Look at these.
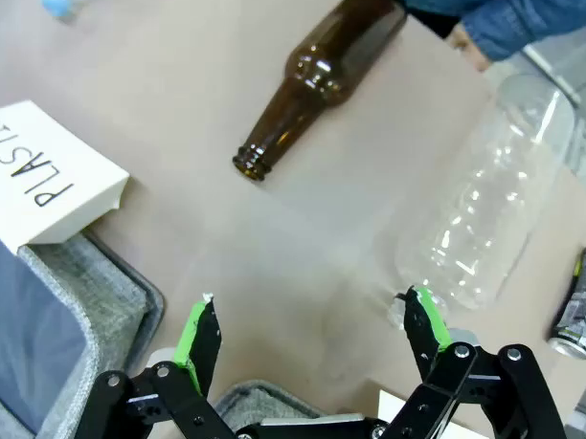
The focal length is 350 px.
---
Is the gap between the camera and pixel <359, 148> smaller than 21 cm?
No

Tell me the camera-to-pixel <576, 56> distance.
Approx. 115.6 cm

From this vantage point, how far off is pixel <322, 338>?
Approx. 25.0 cm

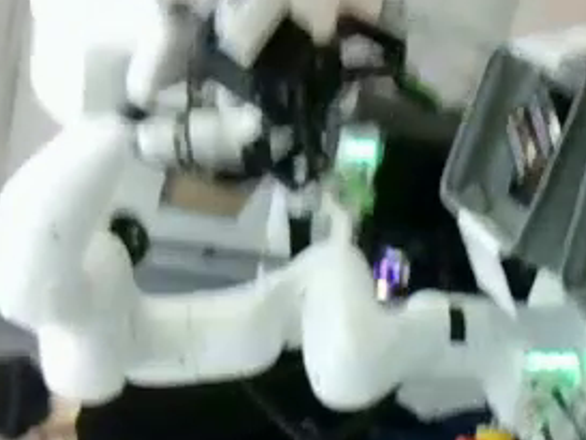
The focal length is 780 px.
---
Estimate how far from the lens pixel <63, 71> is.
Approx. 60.0 cm

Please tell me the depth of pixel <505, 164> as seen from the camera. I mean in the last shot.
Approx. 102.8 cm

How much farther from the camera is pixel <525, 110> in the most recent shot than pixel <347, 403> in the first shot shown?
70.7 cm

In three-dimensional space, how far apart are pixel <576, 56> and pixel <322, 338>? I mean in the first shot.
Approx. 185.1 cm

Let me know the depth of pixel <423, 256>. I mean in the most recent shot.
Approx. 257.9 cm

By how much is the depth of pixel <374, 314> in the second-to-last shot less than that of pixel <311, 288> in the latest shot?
71.8 cm

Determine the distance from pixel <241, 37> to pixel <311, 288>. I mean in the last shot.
Approx. 49.0 cm

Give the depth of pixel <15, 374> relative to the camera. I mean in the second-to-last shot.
Approx. 21.1 cm

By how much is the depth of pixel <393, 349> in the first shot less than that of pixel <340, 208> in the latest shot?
199.6 cm

